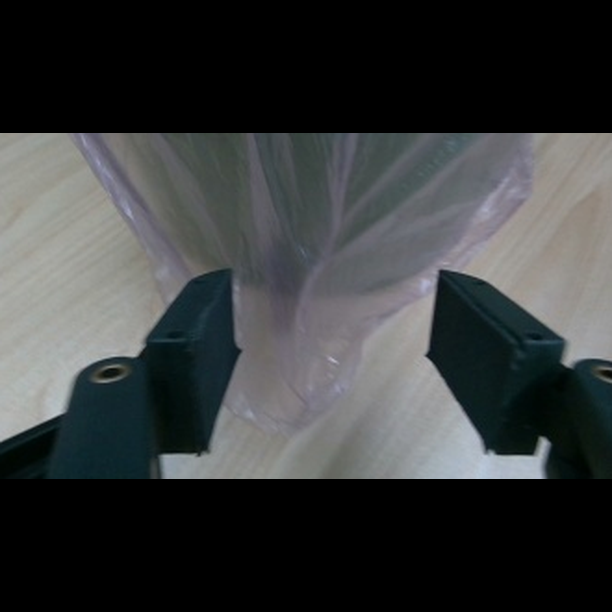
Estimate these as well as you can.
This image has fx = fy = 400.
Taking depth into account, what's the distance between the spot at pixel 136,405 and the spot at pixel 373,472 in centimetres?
9.5
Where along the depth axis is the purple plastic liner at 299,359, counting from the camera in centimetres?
14.8
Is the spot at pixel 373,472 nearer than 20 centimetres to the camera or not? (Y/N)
Y
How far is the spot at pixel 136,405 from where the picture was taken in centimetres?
6.3
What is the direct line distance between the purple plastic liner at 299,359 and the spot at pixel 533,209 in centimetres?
15.2
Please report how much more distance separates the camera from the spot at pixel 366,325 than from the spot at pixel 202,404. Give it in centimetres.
8.7
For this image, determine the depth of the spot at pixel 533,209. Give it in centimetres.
20.9
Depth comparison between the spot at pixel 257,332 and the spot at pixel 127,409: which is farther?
spot at pixel 257,332
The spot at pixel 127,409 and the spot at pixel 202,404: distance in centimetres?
1.8
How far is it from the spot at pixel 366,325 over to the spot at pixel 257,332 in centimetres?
4.6
